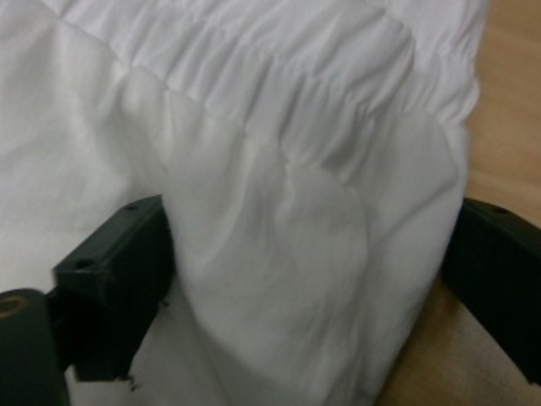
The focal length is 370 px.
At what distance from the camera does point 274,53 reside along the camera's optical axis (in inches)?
4.12

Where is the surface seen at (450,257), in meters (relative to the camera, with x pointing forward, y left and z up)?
(0.089, -0.044, -0.013)

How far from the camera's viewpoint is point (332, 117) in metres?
0.097

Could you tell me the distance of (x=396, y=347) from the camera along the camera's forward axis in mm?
82

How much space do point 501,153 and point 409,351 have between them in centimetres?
7.0

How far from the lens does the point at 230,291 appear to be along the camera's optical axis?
0.081 metres

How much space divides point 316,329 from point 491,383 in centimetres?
6.0

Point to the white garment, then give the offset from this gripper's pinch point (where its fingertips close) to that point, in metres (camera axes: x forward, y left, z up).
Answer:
(278, 170), offset (-0.018, 0.007, 0.015)

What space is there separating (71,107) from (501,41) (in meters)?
0.153

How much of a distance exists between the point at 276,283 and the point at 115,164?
0.057 metres

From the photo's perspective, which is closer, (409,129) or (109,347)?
(109,347)

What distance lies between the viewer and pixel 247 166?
0.095m

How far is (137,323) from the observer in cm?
7.4

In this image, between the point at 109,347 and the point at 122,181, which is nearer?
the point at 109,347

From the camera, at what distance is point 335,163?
95mm

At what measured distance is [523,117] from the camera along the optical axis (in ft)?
0.405

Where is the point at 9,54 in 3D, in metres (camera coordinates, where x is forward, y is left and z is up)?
(0.117, 0.083, 0.047)
